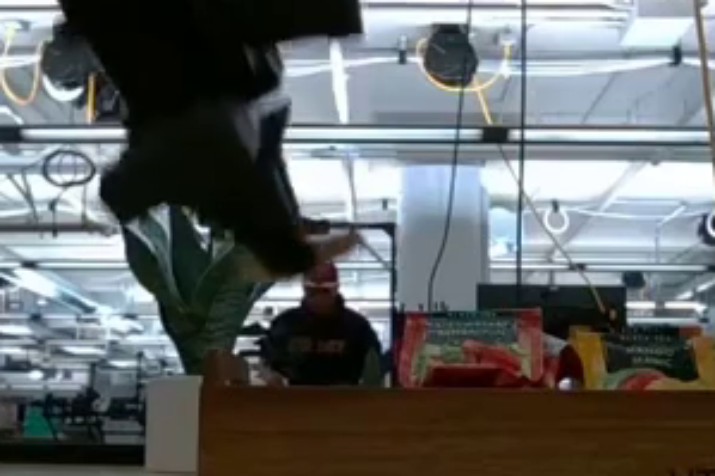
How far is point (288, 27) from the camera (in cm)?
30.4
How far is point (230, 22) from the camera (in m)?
0.300
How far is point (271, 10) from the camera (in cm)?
30.1
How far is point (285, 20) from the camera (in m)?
0.303
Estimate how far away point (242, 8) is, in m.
0.299
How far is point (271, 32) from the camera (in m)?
0.305
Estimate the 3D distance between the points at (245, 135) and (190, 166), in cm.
2.1
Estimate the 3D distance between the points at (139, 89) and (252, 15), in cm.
5.5
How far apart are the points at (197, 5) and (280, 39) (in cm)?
3.3
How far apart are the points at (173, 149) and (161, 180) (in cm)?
1.2
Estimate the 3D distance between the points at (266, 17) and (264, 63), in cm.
11.6
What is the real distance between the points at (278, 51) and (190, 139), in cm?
15.4
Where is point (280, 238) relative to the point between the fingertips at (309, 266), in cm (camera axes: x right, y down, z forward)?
-1.2, -1.1, -2.0
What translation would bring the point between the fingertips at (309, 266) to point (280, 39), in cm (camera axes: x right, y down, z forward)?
-0.6, -8.2, -7.0
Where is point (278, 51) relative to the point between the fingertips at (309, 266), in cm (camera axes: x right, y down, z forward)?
-1.6, -10.8, 1.0
